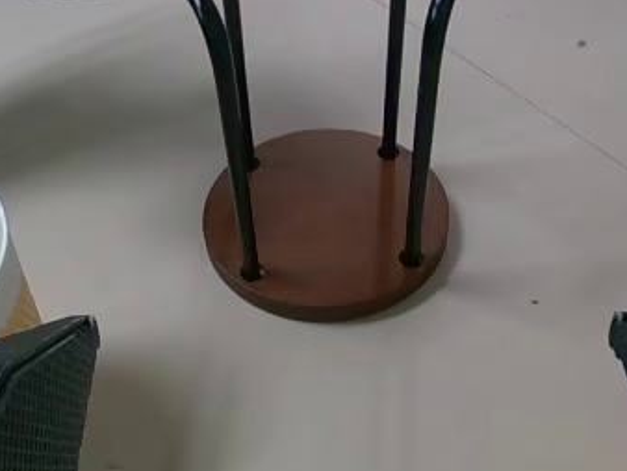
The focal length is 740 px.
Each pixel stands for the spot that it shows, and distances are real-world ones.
What is the direct line distance between pixel column 368, row 203 and pixel column 503, row 299? No need to be exact.

71 millimeters

How far does the camera sit from pixel column 531, row 112? No need to be exact.

369 millimeters

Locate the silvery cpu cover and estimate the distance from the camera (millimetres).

not in the image

Estimate depth: the holder at column 327, row 225. No need to be exact.

315 millimeters

